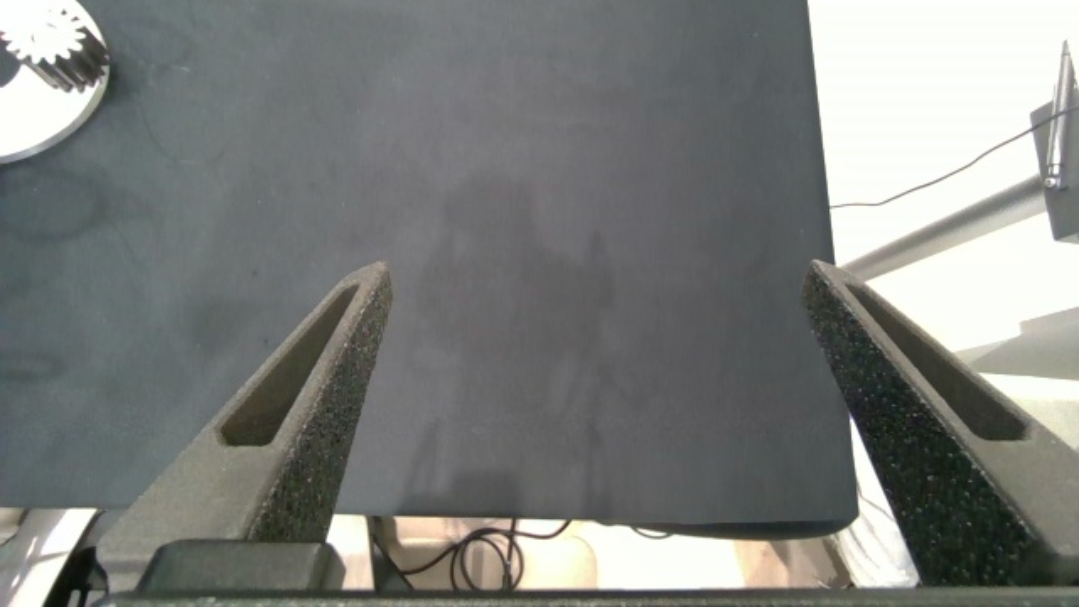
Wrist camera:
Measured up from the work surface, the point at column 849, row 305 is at 10.2 inches.
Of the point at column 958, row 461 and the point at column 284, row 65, the point at column 284, row 65 is lower.
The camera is 13.8 inches above the work surface.
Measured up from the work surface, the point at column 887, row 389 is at 10.6 inches.
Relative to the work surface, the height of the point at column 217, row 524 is 10.9 inches.
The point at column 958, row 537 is 11.0 inches above the work surface.
